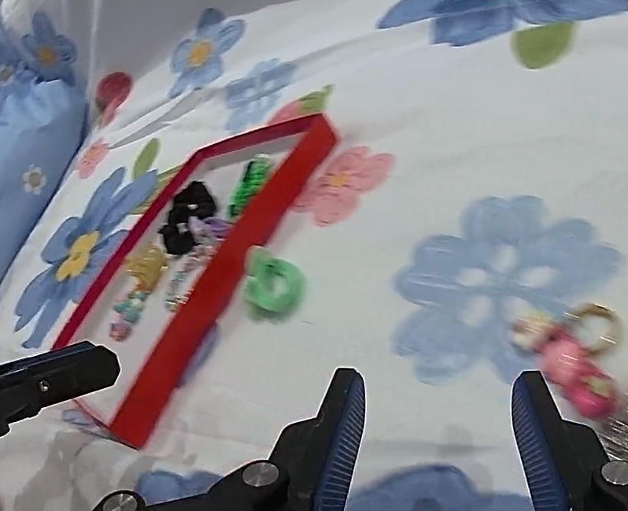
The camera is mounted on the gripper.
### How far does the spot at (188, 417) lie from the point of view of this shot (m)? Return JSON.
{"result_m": 0.270}

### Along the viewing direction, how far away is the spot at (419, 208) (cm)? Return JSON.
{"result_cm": 28.1}

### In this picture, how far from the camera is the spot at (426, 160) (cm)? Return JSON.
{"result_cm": 30.6}

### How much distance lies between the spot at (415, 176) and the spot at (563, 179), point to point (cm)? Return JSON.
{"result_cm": 9.9}

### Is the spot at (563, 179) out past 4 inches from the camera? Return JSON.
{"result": true}

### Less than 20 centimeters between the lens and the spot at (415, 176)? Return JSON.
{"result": false}

